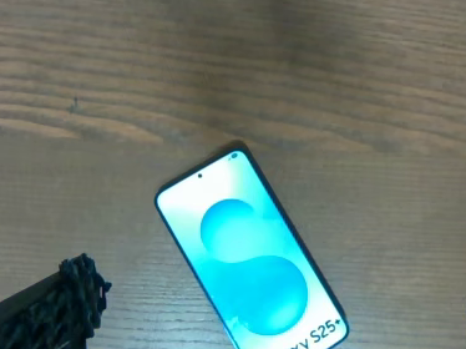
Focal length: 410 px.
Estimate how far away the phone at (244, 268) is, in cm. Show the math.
Physical span ≈ 7.6 cm
Edges: (204, 292), (299, 237)
Span in the image = √((299 − 204)² + (292 − 237)²) = 110 px
Depth = focal length × physical span ÷ span in the image = 410 × 7.6 ÷ 110 = 28.3 cm
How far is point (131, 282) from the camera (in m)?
0.28
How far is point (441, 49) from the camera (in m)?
0.34
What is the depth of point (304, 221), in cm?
30.2
